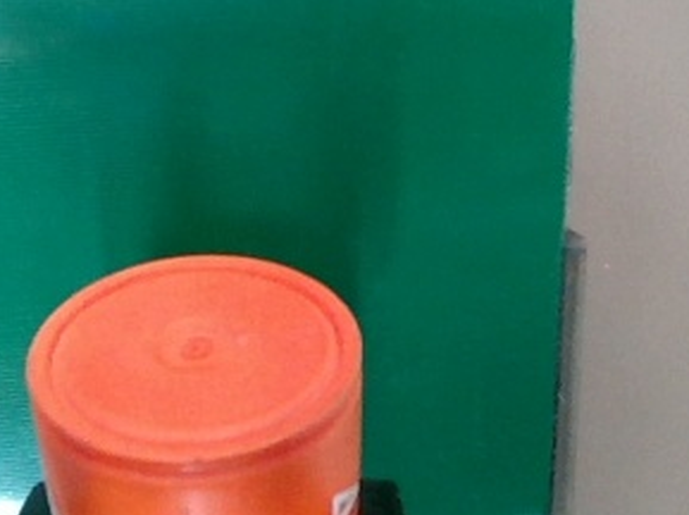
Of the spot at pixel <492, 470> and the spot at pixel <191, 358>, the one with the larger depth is the spot at pixel <492, 470>.
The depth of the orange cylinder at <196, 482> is 113mm.
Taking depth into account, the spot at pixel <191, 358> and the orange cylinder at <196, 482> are 19mm apart.
